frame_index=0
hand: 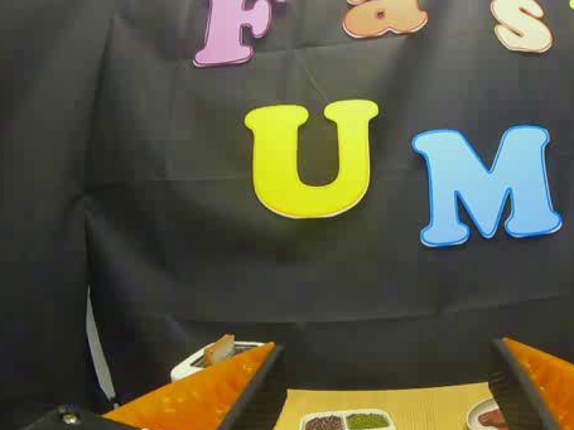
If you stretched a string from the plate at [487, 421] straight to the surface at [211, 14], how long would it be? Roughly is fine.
around 1309 mm
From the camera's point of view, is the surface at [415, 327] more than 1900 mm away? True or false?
false
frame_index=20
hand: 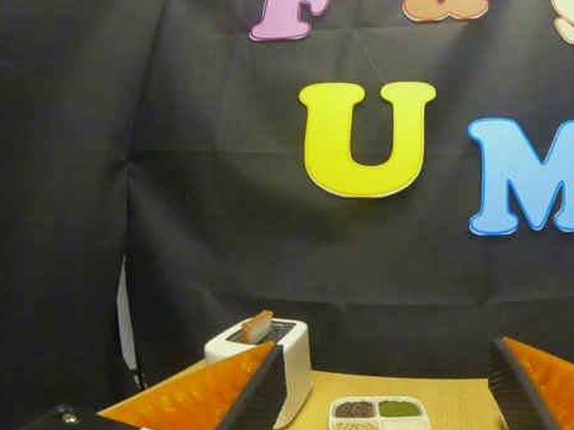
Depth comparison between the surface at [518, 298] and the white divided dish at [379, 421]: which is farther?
the surface at [518, 298]
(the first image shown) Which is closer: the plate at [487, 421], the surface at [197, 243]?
the plate at [487, 421]
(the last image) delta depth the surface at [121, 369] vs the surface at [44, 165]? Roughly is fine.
around 174 mm
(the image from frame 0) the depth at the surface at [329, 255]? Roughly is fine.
around 900 mm
